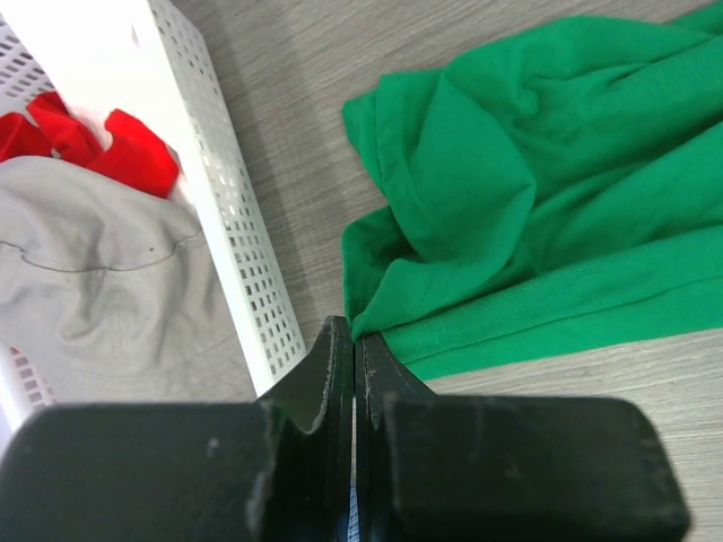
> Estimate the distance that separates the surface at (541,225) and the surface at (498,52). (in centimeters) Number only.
10
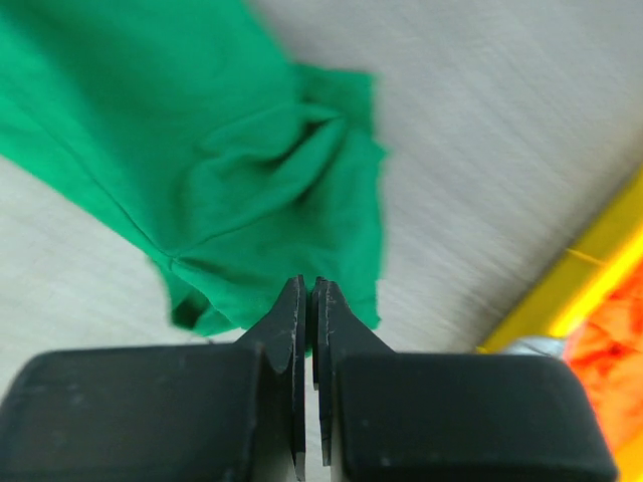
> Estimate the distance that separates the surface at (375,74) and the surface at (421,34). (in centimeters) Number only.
4
